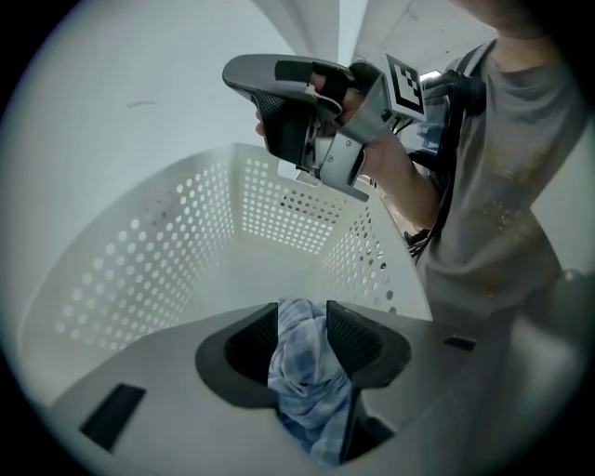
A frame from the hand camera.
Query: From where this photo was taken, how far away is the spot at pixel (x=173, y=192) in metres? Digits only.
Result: 0.129
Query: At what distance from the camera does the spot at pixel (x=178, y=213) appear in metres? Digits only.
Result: 0.145
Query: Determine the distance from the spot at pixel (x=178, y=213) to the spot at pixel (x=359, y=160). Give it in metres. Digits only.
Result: 0.220
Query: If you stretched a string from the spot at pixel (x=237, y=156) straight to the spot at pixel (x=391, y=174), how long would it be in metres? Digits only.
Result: 0.238
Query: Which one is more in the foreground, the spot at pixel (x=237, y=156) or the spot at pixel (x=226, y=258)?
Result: spot at pixel (x=237, y=156)
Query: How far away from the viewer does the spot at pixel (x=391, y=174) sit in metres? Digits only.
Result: 0.152
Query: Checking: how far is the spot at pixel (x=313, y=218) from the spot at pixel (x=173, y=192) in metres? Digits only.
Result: 0.228
